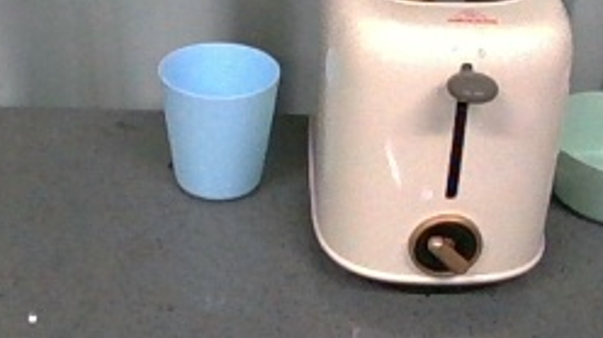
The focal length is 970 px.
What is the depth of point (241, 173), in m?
0.631
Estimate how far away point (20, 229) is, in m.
0.607
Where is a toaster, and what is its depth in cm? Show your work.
Position in the image: (434, 139)
Edge pixels: (320, 89), (562, 107)
Span in pixels = √((562 − 320)² + (107 − 89)²) = 243 px
Physical span ≈ 12.7 cm
Depth = focal length × physical span ÷ span in pixels = 970 × 12.7 ÷ 243 = 50.7 cm
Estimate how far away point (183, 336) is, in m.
0.524
